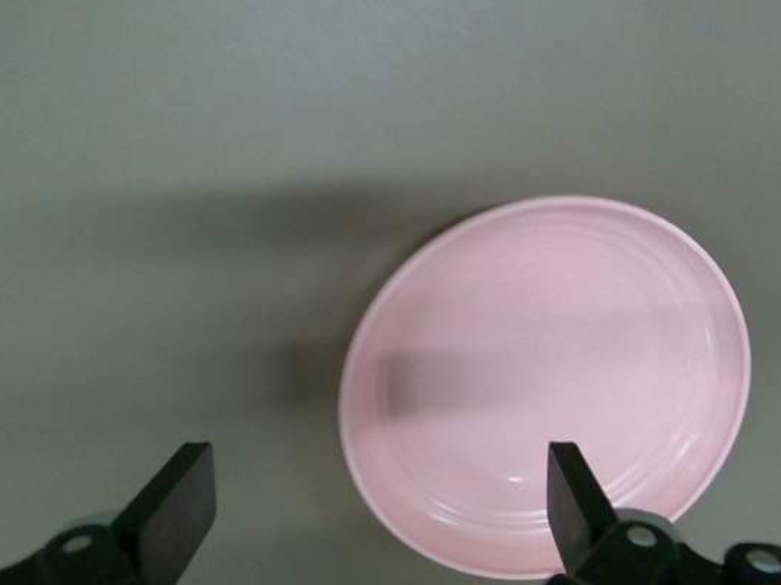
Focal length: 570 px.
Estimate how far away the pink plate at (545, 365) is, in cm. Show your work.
Actual size ≈ 19.9 cm
Opposite edges: (349, 468), (734, 295)
Size in pixels = √((734 - 349)² + (468 - 295)²) = 422 px
Distance = focal length × actual size / size in pixels = 570 × 19.9 / 422 = 26.9 cm
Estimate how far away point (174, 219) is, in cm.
25.0
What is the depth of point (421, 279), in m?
0.264
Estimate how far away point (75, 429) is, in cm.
26.7
